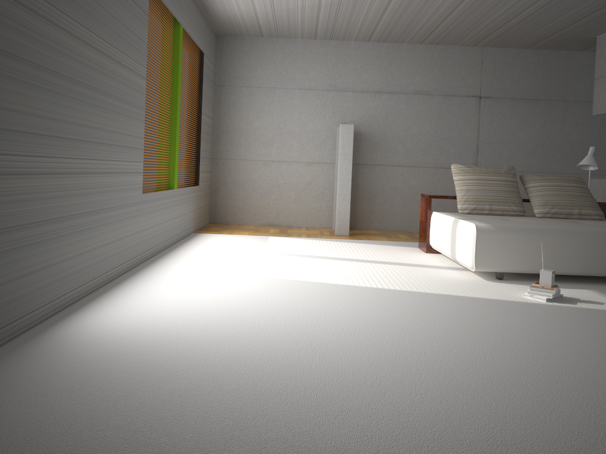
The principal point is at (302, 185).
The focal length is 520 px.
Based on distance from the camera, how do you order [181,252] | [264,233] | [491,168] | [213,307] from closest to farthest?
[213,307] → [181,252] → [491,168] → [264,233]

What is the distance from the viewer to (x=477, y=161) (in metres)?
8.79

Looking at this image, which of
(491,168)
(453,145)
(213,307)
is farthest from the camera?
(453,145)

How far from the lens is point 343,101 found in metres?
8.75

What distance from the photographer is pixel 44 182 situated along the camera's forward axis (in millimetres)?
2993

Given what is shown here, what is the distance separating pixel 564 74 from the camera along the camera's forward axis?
8.77 meters

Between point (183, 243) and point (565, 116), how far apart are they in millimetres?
6606

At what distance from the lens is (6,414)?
193 centimetres

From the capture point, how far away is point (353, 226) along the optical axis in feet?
28.9

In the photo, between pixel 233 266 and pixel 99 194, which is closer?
pixel 99 194

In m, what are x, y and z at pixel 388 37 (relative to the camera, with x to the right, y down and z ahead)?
(1.37, -2.37, 8.39)

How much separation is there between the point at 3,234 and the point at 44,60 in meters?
1.01

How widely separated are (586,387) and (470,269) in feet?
8.34

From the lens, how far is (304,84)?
8730 mm

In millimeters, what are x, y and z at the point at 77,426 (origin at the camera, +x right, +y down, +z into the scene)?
(-803, 861, 1865)

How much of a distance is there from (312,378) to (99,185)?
227 cm

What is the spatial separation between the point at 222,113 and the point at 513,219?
4968 millimetres

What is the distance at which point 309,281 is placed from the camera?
14.8 feet

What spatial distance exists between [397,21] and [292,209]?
341cm

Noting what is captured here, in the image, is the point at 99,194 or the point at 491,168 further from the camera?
the point at 491,168

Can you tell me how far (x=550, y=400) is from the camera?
2256 mm

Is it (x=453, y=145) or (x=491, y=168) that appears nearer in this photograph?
(x=491, y=168)

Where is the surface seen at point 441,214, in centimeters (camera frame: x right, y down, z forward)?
(158, 33, 600)
